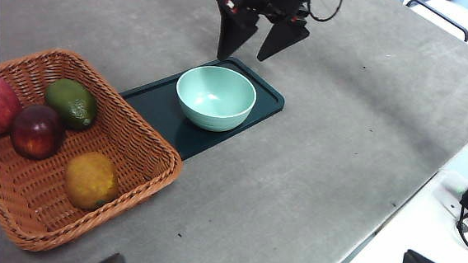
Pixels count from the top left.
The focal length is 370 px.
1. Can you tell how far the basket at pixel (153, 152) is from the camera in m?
about 0.477 meters
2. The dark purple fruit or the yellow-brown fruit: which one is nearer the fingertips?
the yellow-brown fruit
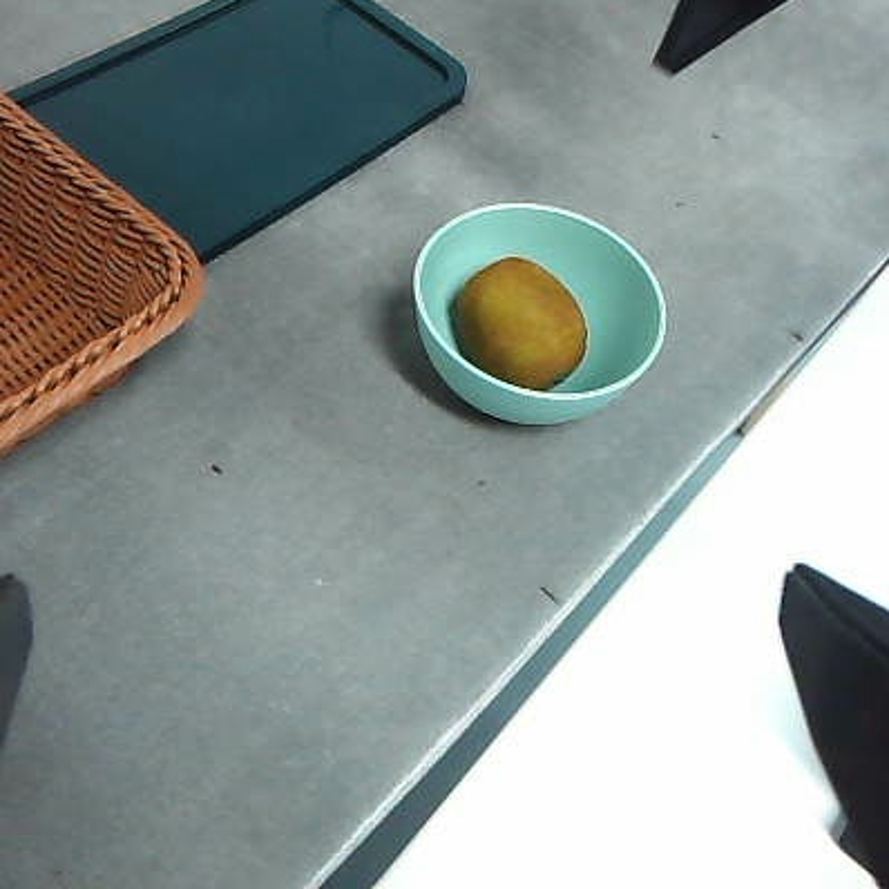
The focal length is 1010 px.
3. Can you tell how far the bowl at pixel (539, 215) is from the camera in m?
about 0.515 meters
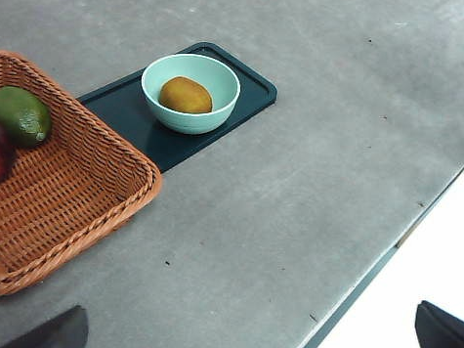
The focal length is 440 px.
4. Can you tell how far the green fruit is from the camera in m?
about 0.473 meters
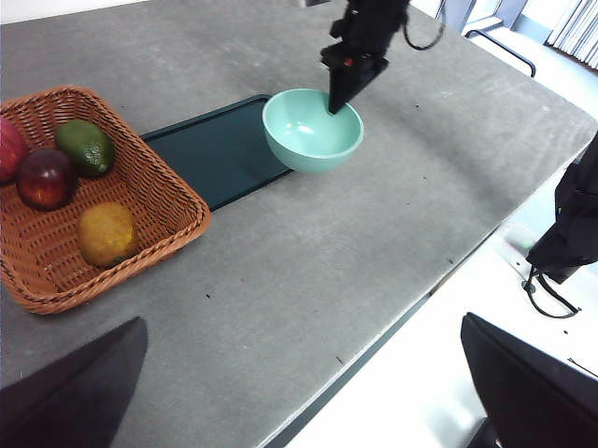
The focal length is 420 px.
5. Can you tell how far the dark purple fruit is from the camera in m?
about 0.450 meters
